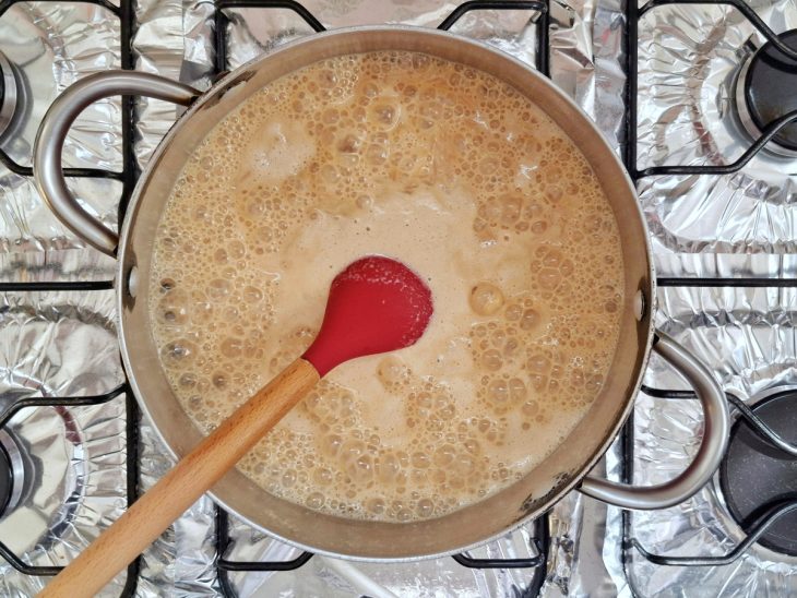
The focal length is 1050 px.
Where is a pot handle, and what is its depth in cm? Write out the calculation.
Location: (59, 133)
Opposite edges: (55, 214), (127, 72)
Apparent span = sqrt((127 - 55)^2 + (214 - 72)^2) = 159 px
Real span: about 8.0 cm
Depth = focal length * real span / apparent span = 1050 * 8.0 / 159 = 52.8 cm
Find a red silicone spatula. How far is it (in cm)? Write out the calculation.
Location: (344, 334)
Opposite edges: (49, 596), (413, 272)
Apparent span = sqrt((413 - 49)^2 + (596 - 272)^2) = 487 px
Real span: about 24.5 cm
Depth = focal length * real span / apparent span = 1050 * 24.5 / 487 = 52.8 cm
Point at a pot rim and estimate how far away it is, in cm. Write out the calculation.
Location: (531, 73)
Opposite edges: (168, 134), (618, 431)
Apparent span = sqrt((618 - 168)^2 + (431 - 134)^2) = 539 px
Real span: about 28.0 cm
Depth = focal length * real span / apparent span = 1050 * 28.0 / 539 = 54.5 cm
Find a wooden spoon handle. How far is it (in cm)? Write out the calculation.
Location: (183, 485)
Opposite edges: (42, 596), (312, 367)
Apparent span = sqrt((312 - 42)^2 + (596 - 367)^2) = 354 px
Real span: about 16.8 cm
Depth = focal length * real span / apparent span = 1050 * 16.8 / 354 = 49.8 cm
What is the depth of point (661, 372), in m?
0.65
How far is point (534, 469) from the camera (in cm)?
59.6
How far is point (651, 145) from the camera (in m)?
0.65
